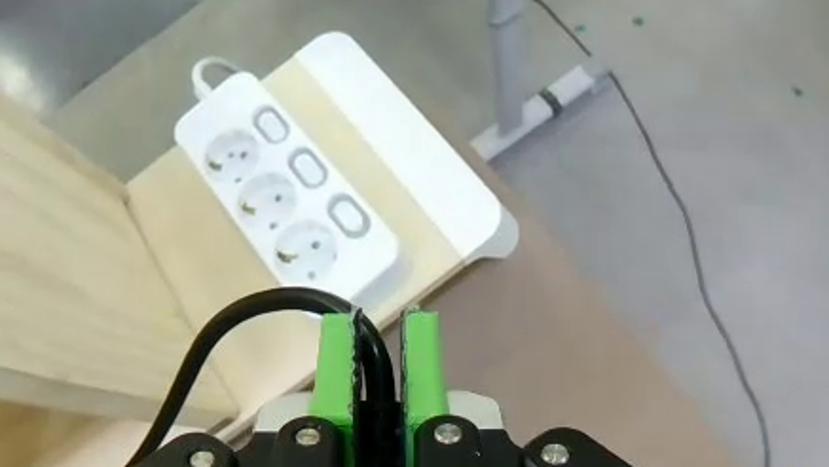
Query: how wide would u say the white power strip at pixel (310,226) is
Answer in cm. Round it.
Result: 7 cm
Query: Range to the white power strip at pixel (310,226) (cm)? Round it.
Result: 40 cm
